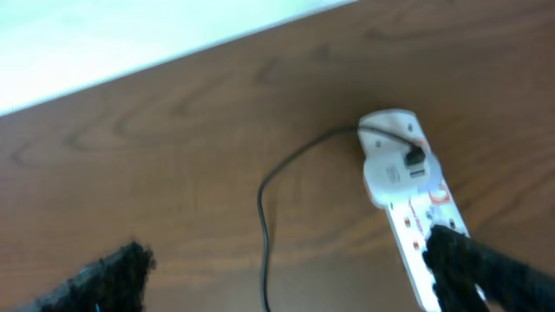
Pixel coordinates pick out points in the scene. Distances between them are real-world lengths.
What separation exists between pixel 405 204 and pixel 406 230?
0.085 ft

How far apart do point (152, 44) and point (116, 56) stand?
64mm

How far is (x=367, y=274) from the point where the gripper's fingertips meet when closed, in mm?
240

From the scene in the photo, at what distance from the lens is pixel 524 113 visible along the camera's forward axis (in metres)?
0.32

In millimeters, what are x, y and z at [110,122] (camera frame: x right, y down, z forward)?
(-266, -52, 453)

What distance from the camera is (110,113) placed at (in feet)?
1.51

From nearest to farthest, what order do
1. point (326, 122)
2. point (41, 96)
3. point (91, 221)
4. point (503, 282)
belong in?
1. point (503, 282)
2. point (326, 122)
3. point (91, 221)
4. point (41, 96)

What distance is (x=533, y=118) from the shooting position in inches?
12.36

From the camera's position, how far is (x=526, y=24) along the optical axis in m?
0.35

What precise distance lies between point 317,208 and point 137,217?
243mm

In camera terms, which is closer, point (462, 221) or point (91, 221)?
point (462, 221)

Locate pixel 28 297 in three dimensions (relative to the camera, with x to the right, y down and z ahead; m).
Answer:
(-0.330, 0.191, 0.374)

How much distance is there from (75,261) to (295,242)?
30.3 cm

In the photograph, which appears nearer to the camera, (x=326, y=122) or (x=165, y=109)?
(x=326, y=122)

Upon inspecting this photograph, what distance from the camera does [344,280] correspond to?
298 millimetres

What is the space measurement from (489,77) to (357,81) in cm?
15.6

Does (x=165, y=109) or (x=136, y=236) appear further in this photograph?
(x=165, y=109)

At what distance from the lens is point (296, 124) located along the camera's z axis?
0.38 meters

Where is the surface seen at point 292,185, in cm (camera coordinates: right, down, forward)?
(2.2, 3.7, 34.8)

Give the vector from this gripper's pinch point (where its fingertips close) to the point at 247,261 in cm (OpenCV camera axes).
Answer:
(-3.2, 8.9, 23.2)

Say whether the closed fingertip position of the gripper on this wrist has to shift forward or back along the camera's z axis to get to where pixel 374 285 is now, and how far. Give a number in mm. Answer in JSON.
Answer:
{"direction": "forward", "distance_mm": 195}

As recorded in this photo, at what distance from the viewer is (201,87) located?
43.7 centimetres

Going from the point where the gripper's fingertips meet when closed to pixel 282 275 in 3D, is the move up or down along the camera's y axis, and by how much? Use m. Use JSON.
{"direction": "down", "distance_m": 0.100}

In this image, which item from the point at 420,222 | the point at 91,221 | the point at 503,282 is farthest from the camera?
the point at 91,221

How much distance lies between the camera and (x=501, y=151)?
31.0 cm

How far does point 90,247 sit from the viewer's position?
1.246 feet

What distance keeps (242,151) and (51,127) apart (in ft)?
1.17
